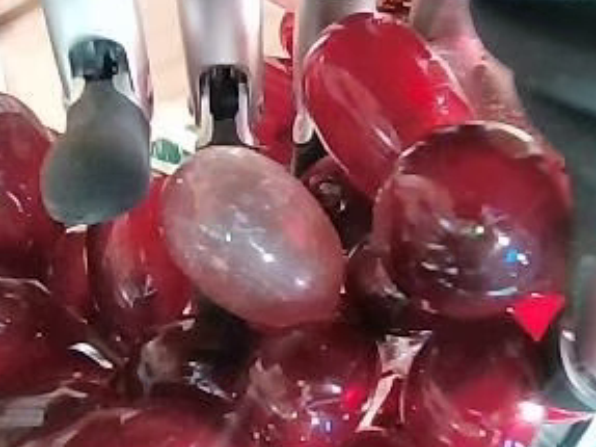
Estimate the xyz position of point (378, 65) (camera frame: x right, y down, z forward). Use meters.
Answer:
(0.012, -0.023, 0.098)

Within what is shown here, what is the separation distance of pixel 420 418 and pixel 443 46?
6.8 centimetres

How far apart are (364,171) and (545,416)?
4.5 cm

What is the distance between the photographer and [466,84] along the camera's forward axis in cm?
11.5

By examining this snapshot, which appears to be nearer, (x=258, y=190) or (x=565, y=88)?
(x=565, y=88)

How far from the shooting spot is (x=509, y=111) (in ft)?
0.36

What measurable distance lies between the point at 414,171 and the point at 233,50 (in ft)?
0.20

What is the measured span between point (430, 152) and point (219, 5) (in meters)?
0.06

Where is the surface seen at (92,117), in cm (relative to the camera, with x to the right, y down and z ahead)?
(-3.2, -1.6, 10.2)

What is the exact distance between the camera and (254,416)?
9.6 centimetres

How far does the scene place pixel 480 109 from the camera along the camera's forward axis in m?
0.11

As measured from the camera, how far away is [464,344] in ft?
0.30

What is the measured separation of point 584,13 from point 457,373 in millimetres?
54

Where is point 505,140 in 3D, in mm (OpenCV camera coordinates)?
(25, -10, 80)

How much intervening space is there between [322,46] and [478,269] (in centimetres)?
4.4

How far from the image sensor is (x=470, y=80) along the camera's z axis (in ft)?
0.39

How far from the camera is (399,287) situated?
91 mm

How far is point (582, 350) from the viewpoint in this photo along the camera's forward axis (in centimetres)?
7.9

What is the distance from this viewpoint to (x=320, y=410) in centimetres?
9.4
